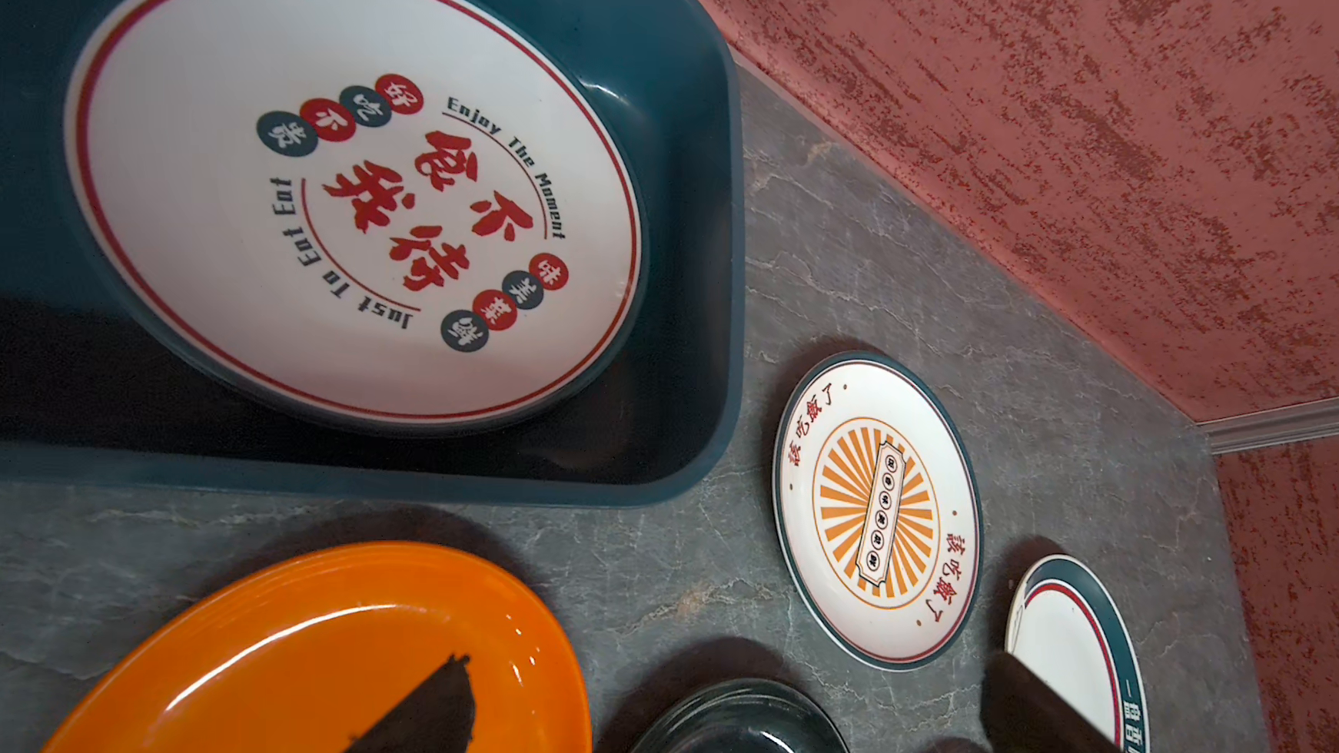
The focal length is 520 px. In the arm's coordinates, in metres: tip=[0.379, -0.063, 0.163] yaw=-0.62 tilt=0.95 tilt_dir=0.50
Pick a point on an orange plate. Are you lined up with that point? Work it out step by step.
Orange plate: pixel (274, 698)
Going straight down, the gripper lands at: (539, 641)
Error right in the picture ≈ -0.078 m
Error up in the picture ≈ -0.013 m
Picture right, in the arm's axes = (cos(yaw), sin(yaw)) = (cos(-0.62), sin(-0.62)) = (0.814, -0.581)
Picture up, in the arm's axes = (-sin(yaw), cos(yaw)) = (0.581, 0.814)
Move = error right × picture right + error up × picture up = -0.078 × (0.814, -0.581) + (-0.013) × (0.581, 0.814) = (-0.071, 0.035) m
New position = tip + move = (0.379, -0.063) + (-0.071, 0.035) = (0.308, -0.028) m
Length of the move = √((-0.071)² + 0.035²) = 0.079 m
Lined up (within 0.02 m)? 0.079 ≥ 0.02, so no
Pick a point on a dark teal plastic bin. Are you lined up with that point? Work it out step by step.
Dark teal plastic bin: pixel (696, 195)
Going straight down, the gripper lands at: (539, 641)
Error right in the picture ≈ 0.047 m
Error up in the picture ≈ 0.197 m
Picture right, in the arm's axes = (cos(yaw), sin(yaw)) = (cos(-0.62), sin(-0.62)) = (0.814, -0.581)
Picture up, in the arm's axes = (-sin(yaw), cos(yaw)) = (0.581, 0.814)
Move = error right × picture right + error up × picture up = 0.047 × (0.814, -0.581) + 0.197 × (0.581, 0.814) = (0.153, 0.133) m
New position = tip + move = (0.379, -0.063) + (0.153, 0.133) = (0.532, 0.070) m
Length of the move = √(0.153² + 0.133²) = 0.203 m
Lined up (within 0.02 m)? 0.203 ≥ 0.02, so no
